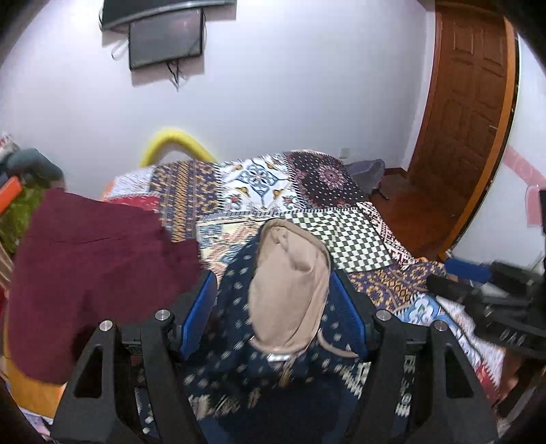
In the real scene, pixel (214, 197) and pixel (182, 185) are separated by 4.0 inches, point to point.
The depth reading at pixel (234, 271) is 11.5 inches.
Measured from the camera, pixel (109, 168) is 38.8 inches away.
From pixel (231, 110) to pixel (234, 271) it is 42.6 inches.
